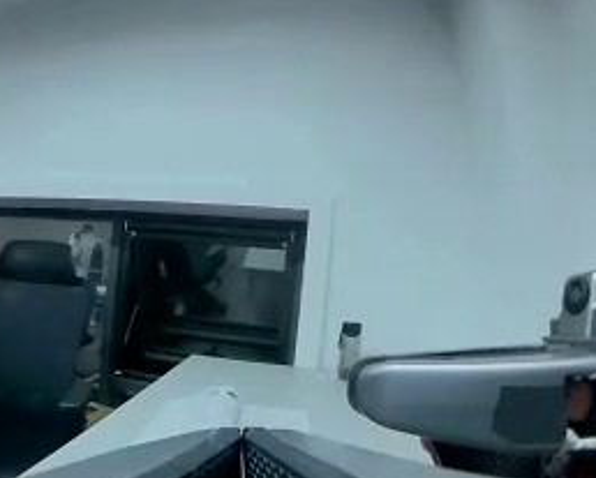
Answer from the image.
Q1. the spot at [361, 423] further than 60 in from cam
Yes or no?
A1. no

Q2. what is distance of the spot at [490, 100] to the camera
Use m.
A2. 1.20

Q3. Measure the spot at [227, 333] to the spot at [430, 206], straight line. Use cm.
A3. 112

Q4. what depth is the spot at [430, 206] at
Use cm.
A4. 136

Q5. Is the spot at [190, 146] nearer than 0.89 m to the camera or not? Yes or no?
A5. no

